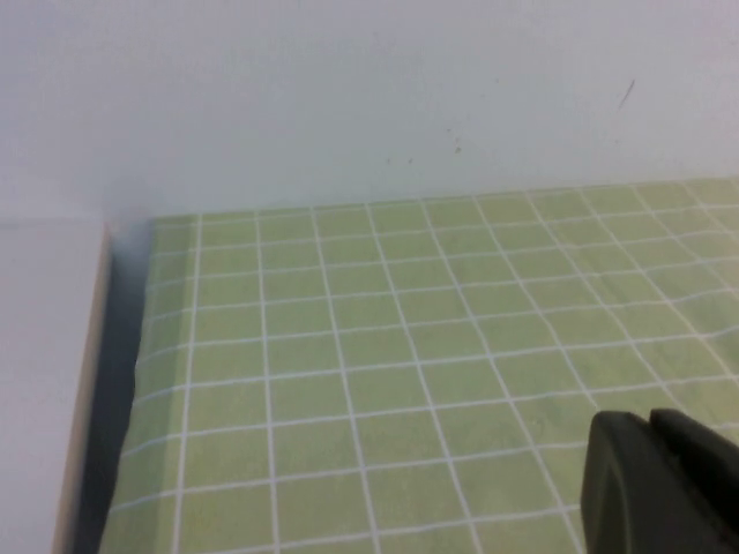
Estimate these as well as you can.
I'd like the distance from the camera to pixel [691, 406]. ~16.5 inches
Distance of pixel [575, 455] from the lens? ~15.4 inches
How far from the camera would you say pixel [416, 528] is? ~13.9 inches
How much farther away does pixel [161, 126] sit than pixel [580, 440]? ~6.2 inches
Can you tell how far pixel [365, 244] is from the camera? ~22.5 inches
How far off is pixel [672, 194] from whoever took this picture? ~24.9 inches
